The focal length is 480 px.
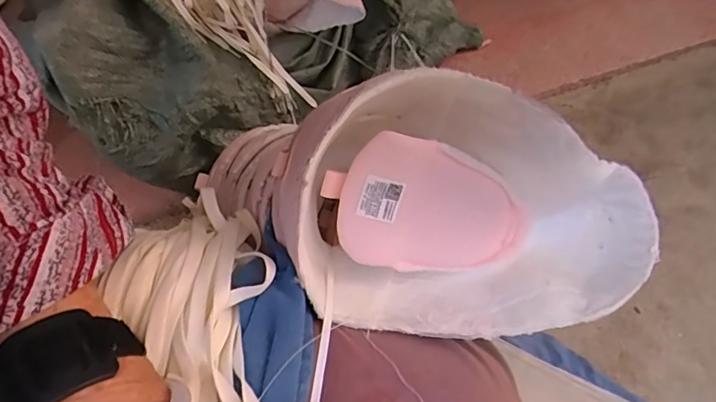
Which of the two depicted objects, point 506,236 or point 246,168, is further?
point 246,168

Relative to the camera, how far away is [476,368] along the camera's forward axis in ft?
0.867

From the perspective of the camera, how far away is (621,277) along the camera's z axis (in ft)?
0.869

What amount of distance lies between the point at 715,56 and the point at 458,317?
103.8 cm

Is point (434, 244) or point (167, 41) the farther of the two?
point (167, 41)

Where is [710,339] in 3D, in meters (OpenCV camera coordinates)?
(0.493, 0.193, 0.673)

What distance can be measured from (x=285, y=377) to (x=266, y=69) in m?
0.475

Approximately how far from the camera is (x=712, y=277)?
2.375 feet

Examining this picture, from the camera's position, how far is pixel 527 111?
25.8cm

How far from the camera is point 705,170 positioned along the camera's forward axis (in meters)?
0.813

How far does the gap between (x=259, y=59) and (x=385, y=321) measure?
45.2 centimetres

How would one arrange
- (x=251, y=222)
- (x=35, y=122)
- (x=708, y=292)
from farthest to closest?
(x=708, y=292)
(x=251, y=222)
(x=35, y=122)

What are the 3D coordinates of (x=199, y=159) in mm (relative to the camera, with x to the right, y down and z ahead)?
(-219, -57, 667)

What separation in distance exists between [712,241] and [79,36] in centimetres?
90.8

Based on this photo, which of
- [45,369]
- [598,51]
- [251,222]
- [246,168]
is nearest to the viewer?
[45,369]

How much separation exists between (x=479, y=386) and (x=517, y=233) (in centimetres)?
9.4

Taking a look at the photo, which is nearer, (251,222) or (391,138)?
(391,138)

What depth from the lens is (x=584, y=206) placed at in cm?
28.9

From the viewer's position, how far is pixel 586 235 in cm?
28.8

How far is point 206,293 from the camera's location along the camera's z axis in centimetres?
25.0

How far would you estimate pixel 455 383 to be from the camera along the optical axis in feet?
0.830

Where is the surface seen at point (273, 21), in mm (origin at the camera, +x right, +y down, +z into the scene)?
(-115, -244, 654)

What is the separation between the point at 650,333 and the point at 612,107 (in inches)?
18.04
